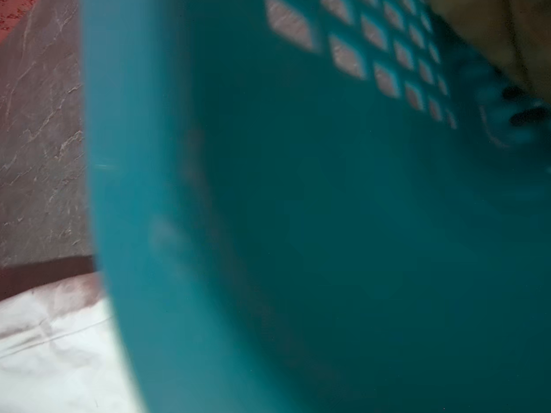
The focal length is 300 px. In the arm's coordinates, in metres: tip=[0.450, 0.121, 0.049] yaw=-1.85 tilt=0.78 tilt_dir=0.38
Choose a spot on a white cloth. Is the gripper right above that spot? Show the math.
White cloth: at (9, 390)
Spot straight below the gripper: (350, 329)
Offset right in the picture ≈ -0.269 m
Offset up in the picture ≈ -0.074 m
Picture right, in the arm's axes = (cos(yaw), sin(yaw)) = (cos(-1.85), sin(-1.85)) = (-0.276, -0.961)
Picture up, in the arm's axes = (-sin(yaw), cos(yaw)) = (0.961, -0.276)
Move = offset right · picture right + offset up · picture up = -0.269 · (-0.276, -0.961) + (-0.074) · (0.961, -0.276) = (0.003, 0.279) m
Target = tip + move = (0.450, 0.121) + (0.003, 0.279) = (0.453, 0.400) m
Distance to move = √(0.003² + 0.279²) = 0.279 m
Lined up (within 0.02 m)? 0.279 ≥ 0.02, so no
